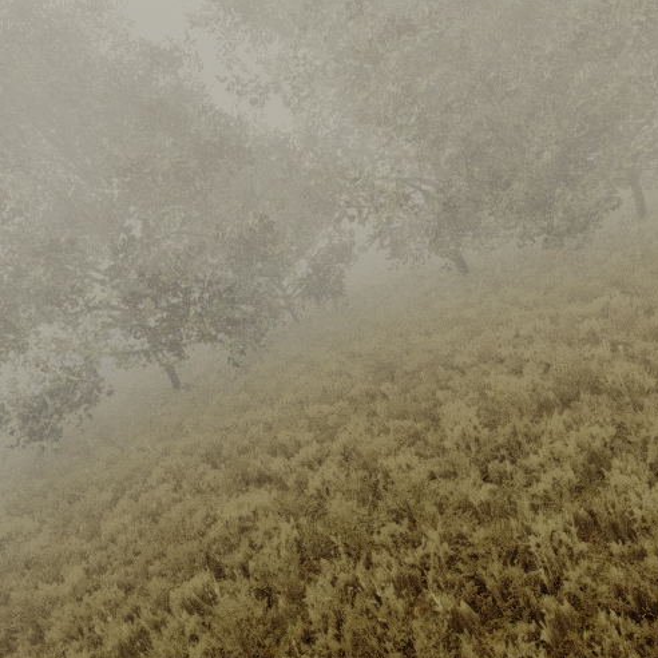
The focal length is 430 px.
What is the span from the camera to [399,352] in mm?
12429

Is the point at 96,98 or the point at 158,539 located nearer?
the point at 158,539

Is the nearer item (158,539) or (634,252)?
(158,539)

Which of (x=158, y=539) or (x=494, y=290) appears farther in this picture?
(x=494, y=290)

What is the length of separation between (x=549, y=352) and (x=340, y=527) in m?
5.21

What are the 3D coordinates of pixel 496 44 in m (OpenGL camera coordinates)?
(5.32, 9.02, -13.09)

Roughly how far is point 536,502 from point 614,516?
777 millimetres

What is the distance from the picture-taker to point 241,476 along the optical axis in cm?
897

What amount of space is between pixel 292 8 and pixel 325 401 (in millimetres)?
14419

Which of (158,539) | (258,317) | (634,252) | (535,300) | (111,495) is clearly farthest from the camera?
(258,317)

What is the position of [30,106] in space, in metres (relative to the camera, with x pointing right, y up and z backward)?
(-11.32, 8.45, -15.86)

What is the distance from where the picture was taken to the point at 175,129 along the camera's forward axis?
15608 millimetres

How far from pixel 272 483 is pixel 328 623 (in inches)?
162

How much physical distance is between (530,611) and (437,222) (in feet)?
48.9

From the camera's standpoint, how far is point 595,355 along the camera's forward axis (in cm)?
738

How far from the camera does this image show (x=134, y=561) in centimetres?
666

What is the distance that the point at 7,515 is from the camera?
473 inches

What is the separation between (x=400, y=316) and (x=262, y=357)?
20.8ft

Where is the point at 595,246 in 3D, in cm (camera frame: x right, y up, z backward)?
(948, 295, -1503)

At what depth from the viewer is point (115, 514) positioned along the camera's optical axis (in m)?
9.02

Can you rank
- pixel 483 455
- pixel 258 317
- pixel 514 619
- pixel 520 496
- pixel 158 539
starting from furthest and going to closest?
1. pixel 258 317
2. pixel 158 539
3. pixel 483 455
4. pixel 520 496
5. pixel 514 619

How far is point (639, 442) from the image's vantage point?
198 inches

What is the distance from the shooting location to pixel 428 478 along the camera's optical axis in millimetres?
6183
